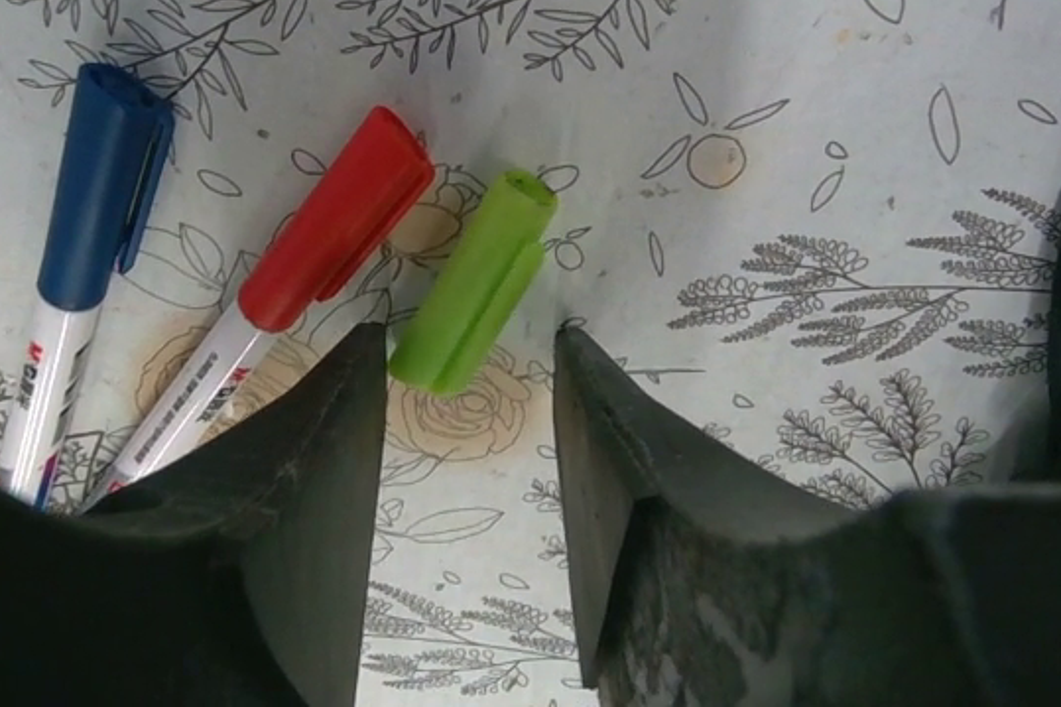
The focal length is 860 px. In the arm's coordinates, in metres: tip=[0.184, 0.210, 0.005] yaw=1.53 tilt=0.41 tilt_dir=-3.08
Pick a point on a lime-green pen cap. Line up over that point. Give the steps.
Lime-green pen cap: at (493, 264)
Going straight down, the gripper lands at: (469, 343)
Offset right in the image ≈ 0.004 m
Offset up in the image ≈ 0.018 m
Image right, in the arm's axes = (cos(yaw), sin(yaw)) = (cos(1.53), sin(1.53)) = (0.041, 0.999)
Image up, in the arm's axes = (-sin(yaw), cos(yaw)) = (-0.999, 0.041)
Move = offset right × image right + offset up × image up = 0.004 × (0.041, 0.999) + 0.018 × (-0.999, 0.041) = (-0.018, 0.005) m
Goal = tip + move = (0.184, 0.210) + (-0.018, 0.005) = (0.166, 0.215) m
Length of the move = √((-0.018)² + 0.005²) = 0.019 m
Lined up before the move (within 0.02 m)? 0.019 < 0.02, so yes
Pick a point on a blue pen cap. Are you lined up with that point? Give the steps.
Blue pen cap: at (115, 150)
Going straight down, the gripper lands at: (469, 343)
Offset right in the image ≈ -0.053 m
Offset up in the image ≈ 0.039 m
Image right, in the arm's axes = (cos(yaw), sin(yaw)) = (cos(1.53), sin(1.53)) = (0.041, 0.999)
Image up, in the arm's axes = (-sin(yaw), cos(yaw)) = (-0.999, 0.041)
Move = offset right × image right + offset up × image up = -0.053 × (0.041, 0.999) + 0.039 × (-0.999, 0.041) = (-0.041, -0.051) m
Goal = tip + move = (0.184, 0.210) + (-0.041, -0.051) = (0.143, 0.159) m
Length of the move = √((-0.041)² + (-0.051)²) = 0.065 m
Lined up (within 0.02 m)? 0.065 ≥ 0.02, so no
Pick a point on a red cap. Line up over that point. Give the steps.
Red cap: at (376, 180)
Going straight down, the gripper lands at: (469, 343)
Offset right in the image ≈ -0.013 m
Offset up in the image ≈ 0.033 m
Image right, in the arm's axes = (cos(yaw), sin(yaw)) = (cos(1.53), sin(1.53)) = (0.041, 0.999)
Image up, in the arm's axes = (-sin(yaw), cos(yaw)) = (-0.999, 0.041)
Move = offset right × image right + offset up × image up = -0.013 × (0.041, 0.999) + 0.033 × (-0.999, 0.041) = (-0.034, -0.012) m
Goal = tip + move = (0.184, 0.210) + (-0.034, -0.012) = (0.150, 0.198) m
Length of the move = √((-0.034)² + (-0.012)²) = 0.036 m
Lined up before the move (within 0.02 m)? 0.036 ≥ 0.02, so no
